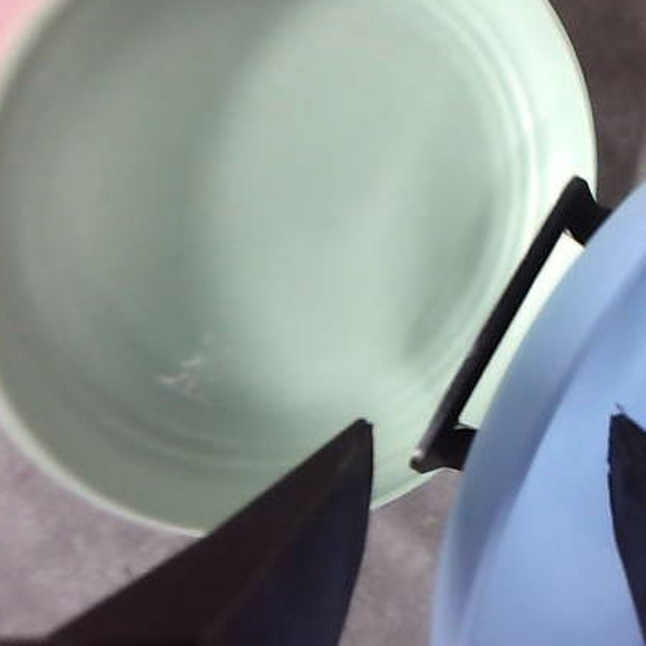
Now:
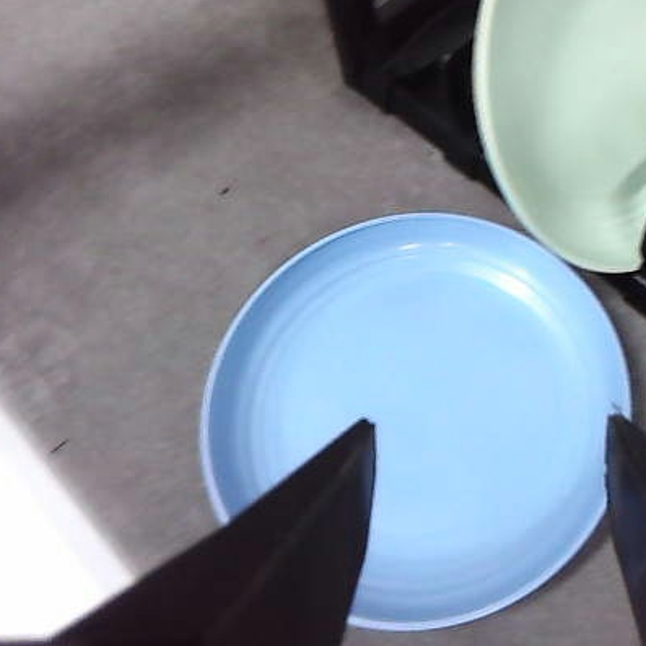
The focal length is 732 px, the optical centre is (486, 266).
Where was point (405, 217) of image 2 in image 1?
hidden
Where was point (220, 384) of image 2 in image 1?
out of view
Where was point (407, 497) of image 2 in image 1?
out of view
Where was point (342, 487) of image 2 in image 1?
on the gripper
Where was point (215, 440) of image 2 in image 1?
out of view
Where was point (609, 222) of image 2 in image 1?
[403, 398]
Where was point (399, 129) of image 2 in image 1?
hidden
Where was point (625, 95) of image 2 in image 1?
[365, 229]
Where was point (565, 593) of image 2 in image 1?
out of view
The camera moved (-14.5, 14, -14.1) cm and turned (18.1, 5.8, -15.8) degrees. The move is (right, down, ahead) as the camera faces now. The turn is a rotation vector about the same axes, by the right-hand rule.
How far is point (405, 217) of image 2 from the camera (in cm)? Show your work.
Match in image 1: hidden, so can't triangulate
Estimated depth ≈ 38.8 cm
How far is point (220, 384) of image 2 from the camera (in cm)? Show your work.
Match in image 1: out of view, so can't triangulate
Estimated depth ≈ 34.9 cm
